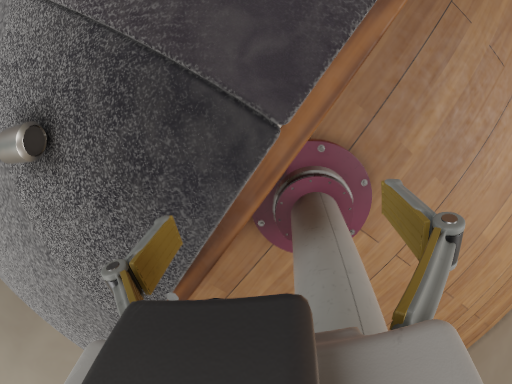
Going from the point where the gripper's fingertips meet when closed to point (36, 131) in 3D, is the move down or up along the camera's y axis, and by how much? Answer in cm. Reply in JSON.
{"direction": "up", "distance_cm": 11.2}

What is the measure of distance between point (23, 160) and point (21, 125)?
0.056 meters

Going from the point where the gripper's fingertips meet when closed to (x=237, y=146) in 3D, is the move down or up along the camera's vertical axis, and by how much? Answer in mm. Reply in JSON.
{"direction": "up", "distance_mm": 71}

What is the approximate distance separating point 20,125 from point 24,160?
0.057 metres

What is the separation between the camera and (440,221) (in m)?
0.097

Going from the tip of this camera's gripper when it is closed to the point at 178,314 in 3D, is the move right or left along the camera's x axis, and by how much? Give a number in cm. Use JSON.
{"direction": "left", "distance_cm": 2.5}

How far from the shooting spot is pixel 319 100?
1.701 feet

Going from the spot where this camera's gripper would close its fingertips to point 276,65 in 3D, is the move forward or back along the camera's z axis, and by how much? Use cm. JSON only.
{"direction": "forward", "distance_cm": 9.6}

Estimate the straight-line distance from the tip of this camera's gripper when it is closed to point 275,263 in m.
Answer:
1.021

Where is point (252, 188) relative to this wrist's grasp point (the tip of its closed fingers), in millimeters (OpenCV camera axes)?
(-22, -23, 436)

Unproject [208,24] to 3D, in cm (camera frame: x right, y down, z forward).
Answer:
(-5.5, -19.5, 25.5)

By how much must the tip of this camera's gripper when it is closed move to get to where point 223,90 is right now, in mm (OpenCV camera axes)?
(-53, -138, 124)

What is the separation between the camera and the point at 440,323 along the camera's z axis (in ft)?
0.132

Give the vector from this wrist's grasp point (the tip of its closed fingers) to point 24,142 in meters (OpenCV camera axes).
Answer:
(-0.369, -0.091, 0.108)

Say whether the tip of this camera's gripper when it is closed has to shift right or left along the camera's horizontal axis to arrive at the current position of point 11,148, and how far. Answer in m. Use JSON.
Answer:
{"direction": "left", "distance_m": 0.397}

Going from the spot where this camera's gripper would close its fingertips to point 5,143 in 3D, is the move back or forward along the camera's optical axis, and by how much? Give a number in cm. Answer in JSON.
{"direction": "forward", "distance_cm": 10.2}

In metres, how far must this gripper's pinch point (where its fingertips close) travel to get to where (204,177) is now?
0.181

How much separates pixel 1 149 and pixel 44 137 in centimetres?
8.8

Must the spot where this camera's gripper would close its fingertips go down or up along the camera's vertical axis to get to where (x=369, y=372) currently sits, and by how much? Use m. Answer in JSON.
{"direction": "down", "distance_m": 0.018}

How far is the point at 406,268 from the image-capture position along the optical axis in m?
1.097
